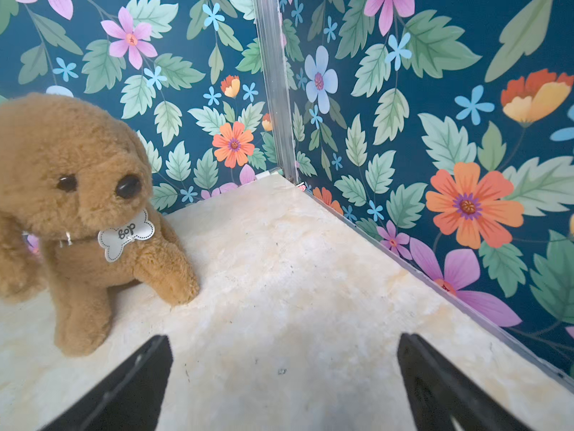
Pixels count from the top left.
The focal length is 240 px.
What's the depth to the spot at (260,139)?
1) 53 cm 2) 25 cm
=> 1
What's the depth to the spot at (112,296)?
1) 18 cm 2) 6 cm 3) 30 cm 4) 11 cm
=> 3
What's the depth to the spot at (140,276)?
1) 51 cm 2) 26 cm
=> 2
